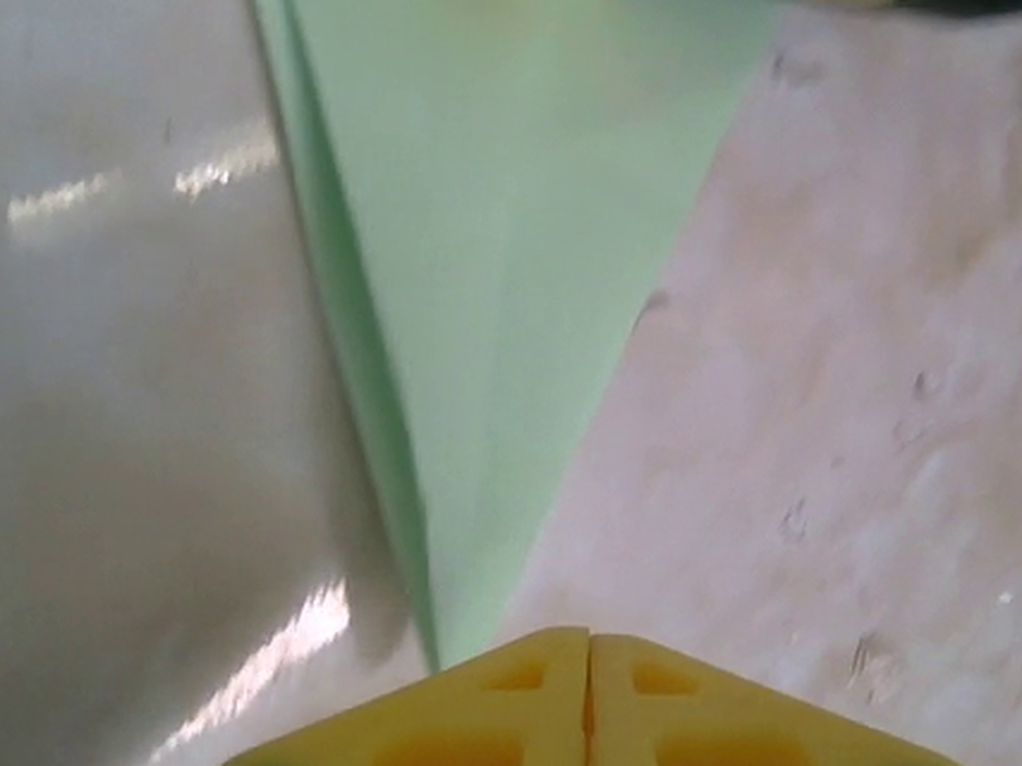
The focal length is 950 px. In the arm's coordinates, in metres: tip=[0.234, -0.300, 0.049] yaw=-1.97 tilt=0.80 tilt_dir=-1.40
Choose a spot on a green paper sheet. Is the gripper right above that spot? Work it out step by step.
Green paper sheet: at (508, 108)
Where the gripper would land: (409, 587)
Offset right in the image ~ 0.015 m
Offset up in the image ~ 0.062 m
Image right, in the arm's axes = (cos(yaw), sin(yaw)) = (cos(-1.97), sin(-1.97)) = (-0.389, -0.921)
Image up, in the arm's axes = (-sin(yaw), cos(yaw)) = (0.921, -0.389)
Move = offset right * image right + offset up * image up = 0.015 * (-0.389, -0.921) + 0.062 * (0.921, -0.389) = (0.051, -0.038) m
New position = tip + move = (0.234, -0.300) + (0.051, -0.038) = (0.285, -0.338) m
Distance to move = sqrt(0.051**2 + (-0.038)**2) = 0.064 m
Lined up (within 0.02 m)? 0.064 >= 0.02, so no
